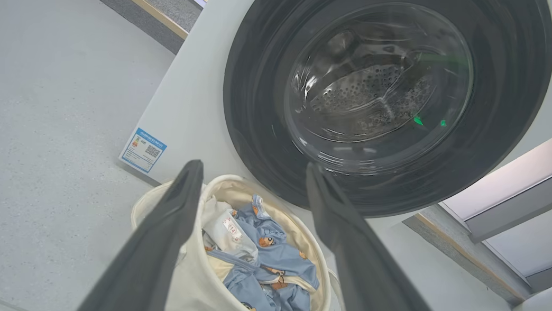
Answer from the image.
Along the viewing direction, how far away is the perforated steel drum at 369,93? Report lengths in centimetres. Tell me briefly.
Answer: I'd estimate 47.7 cm.
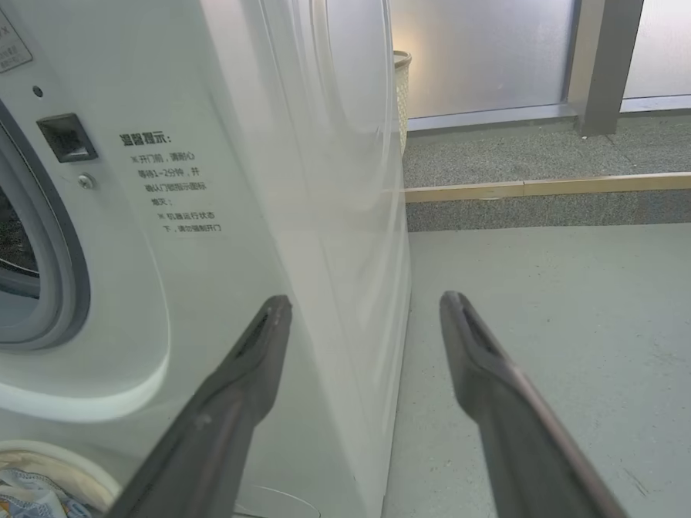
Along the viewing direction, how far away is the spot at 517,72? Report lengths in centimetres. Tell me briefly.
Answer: I'd estimate 97.3 cm.
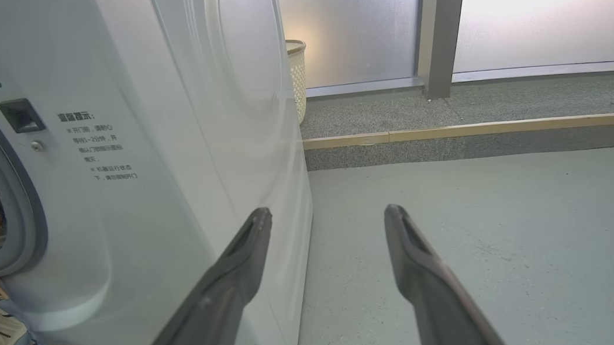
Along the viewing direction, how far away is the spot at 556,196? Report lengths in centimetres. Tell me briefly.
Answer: I'd estimate 70.9 cm.
